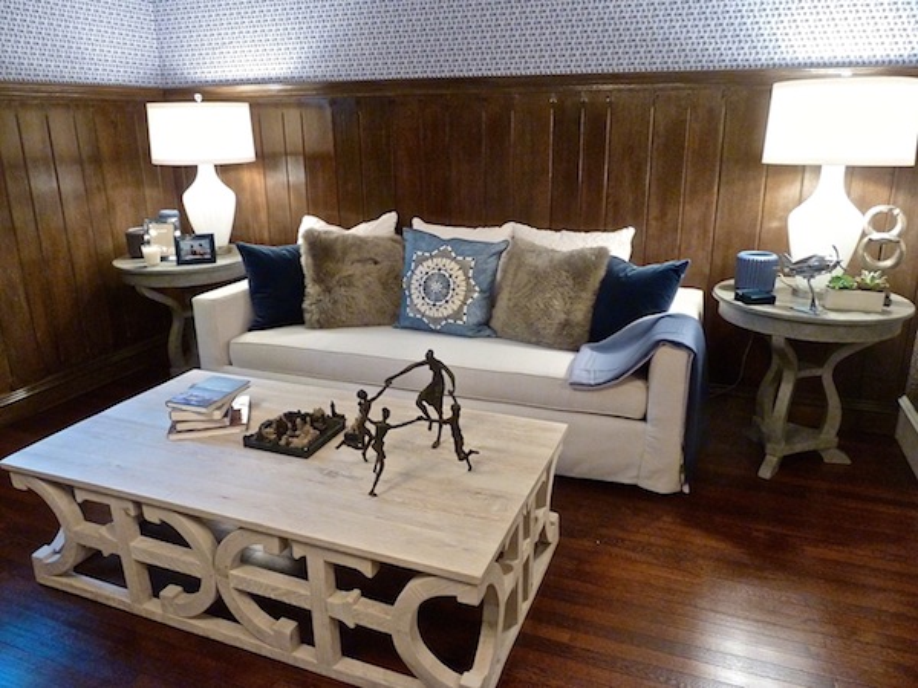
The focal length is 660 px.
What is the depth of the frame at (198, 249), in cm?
355.6
